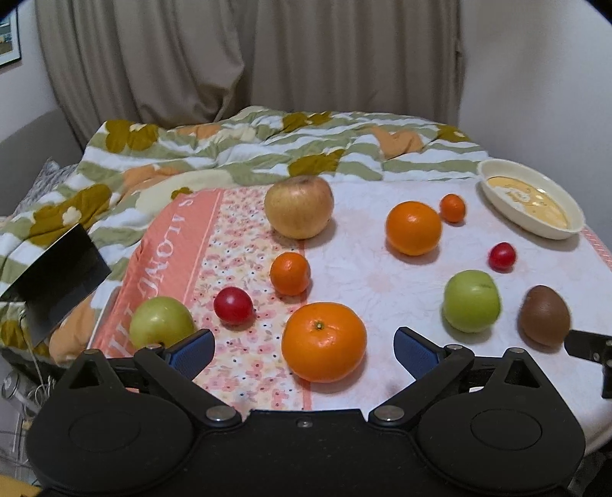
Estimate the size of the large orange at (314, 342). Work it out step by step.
True size: about 5.7 cm
Edges: (281, 342), (366, 342)
Apparent size = 366 - 281 = 85 px
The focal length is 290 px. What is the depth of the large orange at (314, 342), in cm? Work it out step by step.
Distance = focal length * true size / apparent size = 290 * 5.7 / 85 = 19.4 cm
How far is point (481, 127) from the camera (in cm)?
106.3
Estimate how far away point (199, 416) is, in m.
0.060
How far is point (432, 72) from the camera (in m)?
1.174
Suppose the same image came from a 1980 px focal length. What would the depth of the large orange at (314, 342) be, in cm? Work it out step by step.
Distance = focal length * true size / apparent size = 1980 * 5.7 / 85 = 132.8 cm
